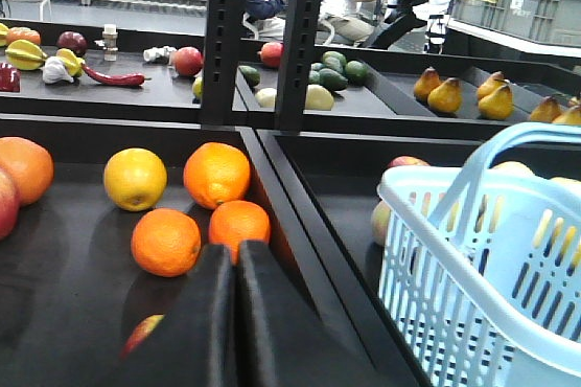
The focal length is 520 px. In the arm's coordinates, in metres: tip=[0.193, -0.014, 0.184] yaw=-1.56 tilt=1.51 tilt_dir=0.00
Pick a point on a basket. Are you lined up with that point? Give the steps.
Basket: pixel (456, 286)
Where the gripper would land if lowered straight down: below the image
Offset right in the image ~ 0.201 m
Offset up in the image ~ 0.224 m
Image right, in the arm's axes = (cos(yaw), sin(yaw)) = (cos(-1.56), sin(-1.56)) = (0.011, -1.000)
Image up, in the arm's axes = (-sin(yaw), cos(yaw)) = (1.000, 0.011)
Move = offset right * image right + offset up * image up = 0.201 * (0.011, -1.000) + 0.224 * (1.000, 0.011) = (0.226, -0.199) m
Goal = tip + move = (0.193, -0.014) + (0.226, -0.199) = (0.419, -0.213) m
Length of the move = sqrt(0.226**2 + (-0.199)**2) = 0.301 m
Lined up (within 0.02 m)? 0.301 >= 0.02, so no
